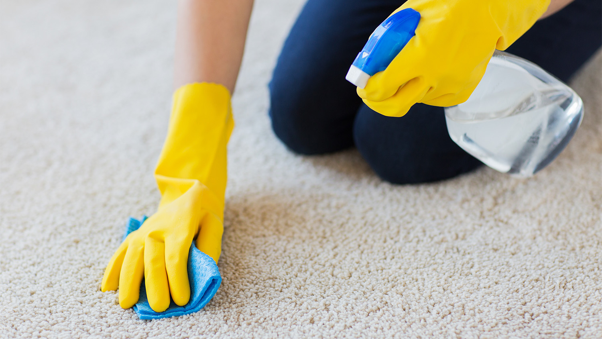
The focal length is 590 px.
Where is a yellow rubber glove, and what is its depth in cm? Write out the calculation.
Pixel: (179, 201)
Edge pixels: (150, 305), (218, 86)
Size in the image = √((218 - 150)² + (305 - 86)²) = 229 px
Physical size ≈ 27.2 cm
Depth = focal length · physical size / size in the image = 590 · 27.2 / 229 = 70.1 cm
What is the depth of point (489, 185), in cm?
83.1
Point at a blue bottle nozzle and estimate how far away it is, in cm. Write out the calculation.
Pixel: (383, 45)
Edge pixels: (351, 82), (415, 11)
Size in the image = √((415 - 351)² + (82 - 11)²) = 96 px
Physical size ≈ 9.0 cm
Depth = focal length · physical size / size in the image = 590 · 9.0 / 96 = 55.3 cm
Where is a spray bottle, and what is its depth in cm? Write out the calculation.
Pixel: (496, 104)
Edge pixels: (368, 43), (568, 140)
Size in the image = √((568 - 368)² + (140 - 43)²) = 222 px
Physical size ≈ 27.3 cm
Depth = focal length · physical size / size in the image = 590 · 27.3 / 222 = 72.6 cm
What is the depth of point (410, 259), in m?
0.72
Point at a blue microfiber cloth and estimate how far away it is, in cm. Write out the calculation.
Pixel: (197, 279)
Edge pixels: (123, 238), (218, 288)
Size in the image = √((218 - 123)² + (288 - 238)²) = 107 px
Physical size ≈ 11.5 cm
Depth = focal length · physical size / size in the image = 590 · 11.5 / 107 = 63.4 cm
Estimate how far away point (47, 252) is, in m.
0.73
